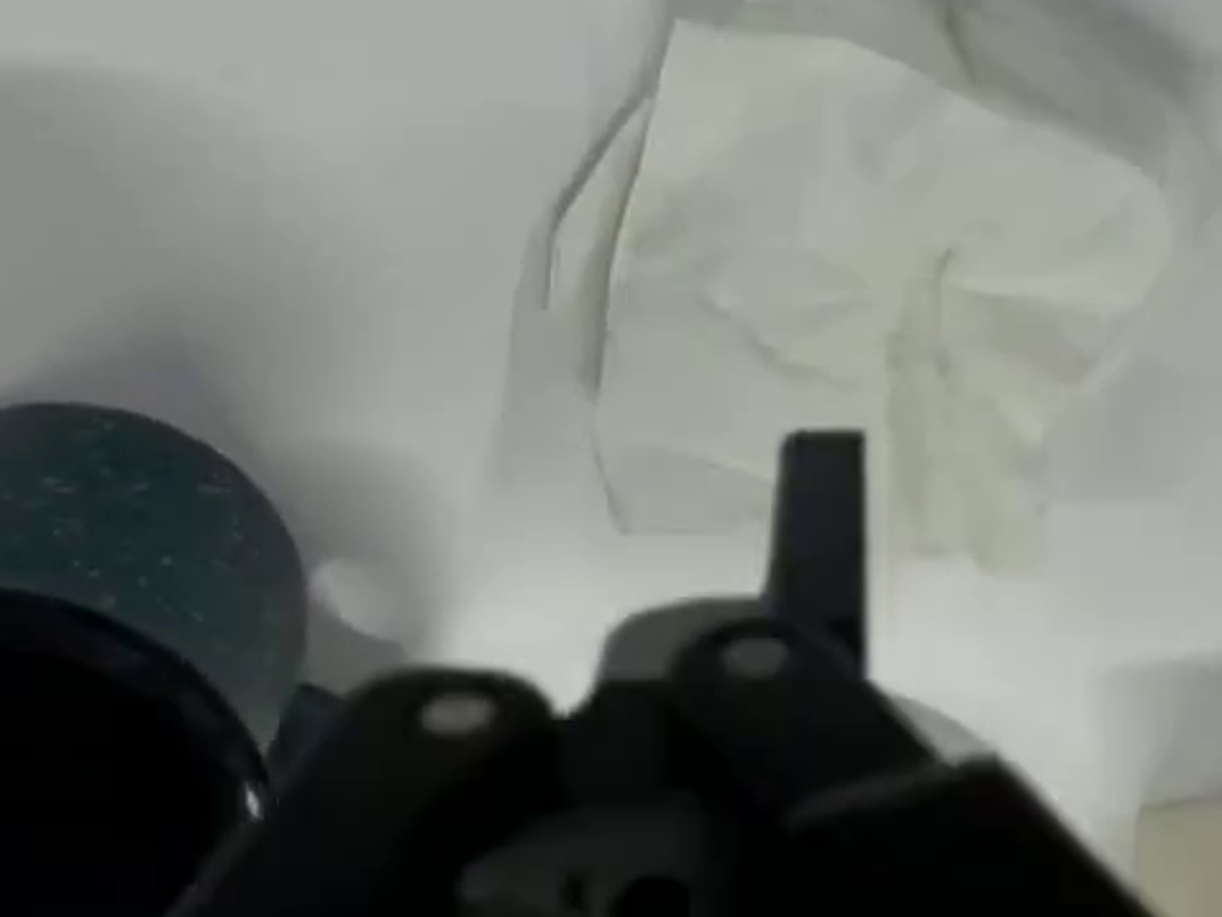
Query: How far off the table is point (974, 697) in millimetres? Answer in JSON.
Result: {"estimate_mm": 0}
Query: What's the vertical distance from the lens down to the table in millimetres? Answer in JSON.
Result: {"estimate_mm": 380}
